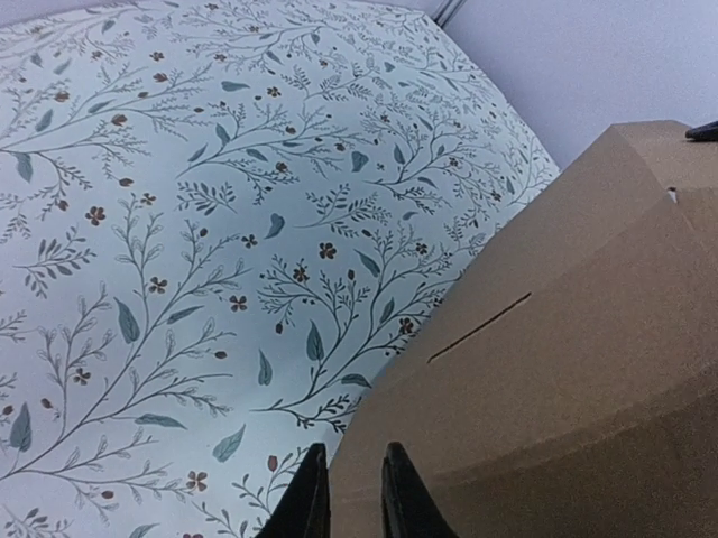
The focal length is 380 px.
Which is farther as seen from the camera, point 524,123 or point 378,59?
point 524,123

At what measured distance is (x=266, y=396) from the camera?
257 mm

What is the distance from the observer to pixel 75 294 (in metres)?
0.222

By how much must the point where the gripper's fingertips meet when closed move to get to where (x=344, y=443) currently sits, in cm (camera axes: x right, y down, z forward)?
(-0.8, 7.5, 15.7)

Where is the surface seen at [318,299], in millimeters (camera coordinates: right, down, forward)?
(-31, 30, 309)

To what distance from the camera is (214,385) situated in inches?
9.61

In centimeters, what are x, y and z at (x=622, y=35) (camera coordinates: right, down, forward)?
(48.2, -41.2, 49.0)

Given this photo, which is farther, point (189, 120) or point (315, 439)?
point (189, 120)

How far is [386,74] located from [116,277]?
17.56 inches

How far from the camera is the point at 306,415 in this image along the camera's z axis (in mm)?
263

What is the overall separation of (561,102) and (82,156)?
77.5cm

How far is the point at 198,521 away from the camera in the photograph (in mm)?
196

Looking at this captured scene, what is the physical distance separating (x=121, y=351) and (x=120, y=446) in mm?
65

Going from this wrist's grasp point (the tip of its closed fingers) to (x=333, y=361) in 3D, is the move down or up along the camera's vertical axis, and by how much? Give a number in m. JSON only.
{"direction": "down", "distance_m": 0.024}

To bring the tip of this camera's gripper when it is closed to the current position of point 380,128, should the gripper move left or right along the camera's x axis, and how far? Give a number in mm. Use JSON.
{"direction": "right", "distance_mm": 30}

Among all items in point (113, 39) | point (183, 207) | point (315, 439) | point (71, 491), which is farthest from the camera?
point (113, 39)

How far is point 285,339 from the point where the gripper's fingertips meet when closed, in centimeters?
19.7

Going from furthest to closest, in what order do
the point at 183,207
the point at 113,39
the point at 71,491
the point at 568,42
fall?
the point at 568,42
the point at 113,39
the point at 183,207
the point at 71,491

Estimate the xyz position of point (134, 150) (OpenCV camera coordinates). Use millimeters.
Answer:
(-195, -99, 288)

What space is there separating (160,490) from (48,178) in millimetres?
256

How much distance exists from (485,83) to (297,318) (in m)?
0.611

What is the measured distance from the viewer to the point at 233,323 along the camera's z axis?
0.884 ft

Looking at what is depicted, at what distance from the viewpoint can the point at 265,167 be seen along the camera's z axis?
0.343 metres

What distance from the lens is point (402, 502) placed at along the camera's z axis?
6.8 centimetres

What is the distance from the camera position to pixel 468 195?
0.462 m

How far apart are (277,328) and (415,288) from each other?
141 mm
